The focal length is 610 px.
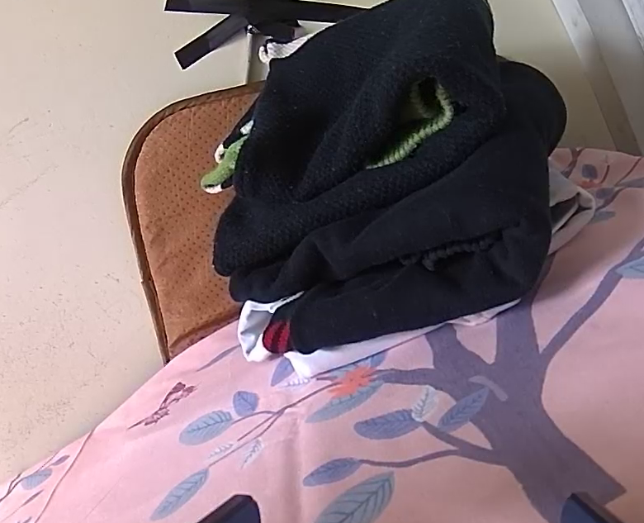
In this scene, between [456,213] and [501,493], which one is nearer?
[501,493]

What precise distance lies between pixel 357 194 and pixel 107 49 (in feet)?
1.068

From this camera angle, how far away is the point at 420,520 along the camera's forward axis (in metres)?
0.191

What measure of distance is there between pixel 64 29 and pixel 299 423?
0.421 m

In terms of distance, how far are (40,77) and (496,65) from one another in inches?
16.22

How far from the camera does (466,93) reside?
290mm

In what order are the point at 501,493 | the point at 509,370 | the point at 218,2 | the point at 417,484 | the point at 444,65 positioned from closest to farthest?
the point at 501,493
the point at 417,484
the point at 509,370
the point at 444,65
the point at 218,2

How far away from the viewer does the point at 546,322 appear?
267mm

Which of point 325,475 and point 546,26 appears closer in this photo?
point 325,475

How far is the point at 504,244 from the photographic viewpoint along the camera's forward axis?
10.64 inches

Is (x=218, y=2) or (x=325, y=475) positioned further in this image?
(x=218, y=2)

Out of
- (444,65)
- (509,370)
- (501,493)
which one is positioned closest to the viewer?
(501,493)

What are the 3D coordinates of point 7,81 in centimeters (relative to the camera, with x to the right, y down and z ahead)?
(-29.3, -17.5, 51.2)

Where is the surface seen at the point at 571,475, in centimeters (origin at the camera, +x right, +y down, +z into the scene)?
(7.6, 6.4, 17.1)

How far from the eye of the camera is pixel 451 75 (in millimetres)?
290

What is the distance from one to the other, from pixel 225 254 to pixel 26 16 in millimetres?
346

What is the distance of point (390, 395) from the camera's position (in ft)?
0.934

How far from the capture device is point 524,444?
0.197 meters

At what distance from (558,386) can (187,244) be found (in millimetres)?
383

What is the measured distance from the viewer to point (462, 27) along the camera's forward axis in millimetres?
309

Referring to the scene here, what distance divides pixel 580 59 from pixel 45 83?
1.601ft

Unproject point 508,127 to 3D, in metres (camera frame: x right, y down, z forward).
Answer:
(0.089, -0.068, 0.293)

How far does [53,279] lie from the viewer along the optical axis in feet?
1.793
